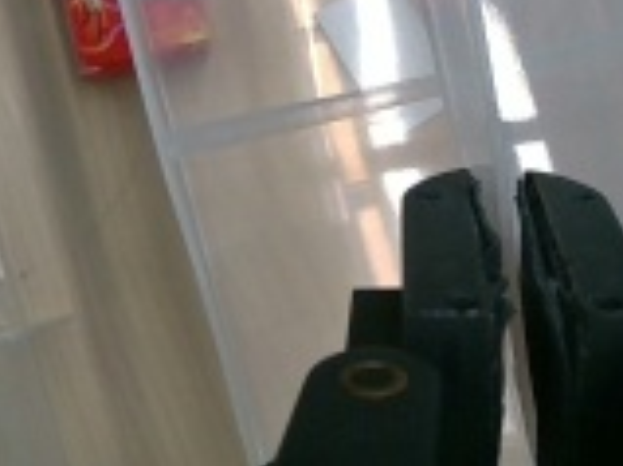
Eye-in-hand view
- How far does the camera sit from the spot at [17, 135]?
- About 28.8 centimeters.
- How far is the spot at [88, 330] from where the picture was taken?
- The depth is 28.8 centimeters.
- Report the depth value at the spot at [193, 456].
- About 29.0 centimeters.
- Estimate the camera's range to the spot at [107, 276].
- Around 28.9 centimeters.
- the depth at the spot at [217, 428]?
- It's 29.1 centimeters away.
- Tell me how far it is between the spot at [88, 330] and the spot at [193, 456].
- Just about 5.3 centimeters.
- Tell me the distance from the camera to the spot at [119, 68].
- Approximately 27.2 centimeters.
- In this picture, how far from the camera is the spot at [264, 68]?
- About 27.1 centimeters.
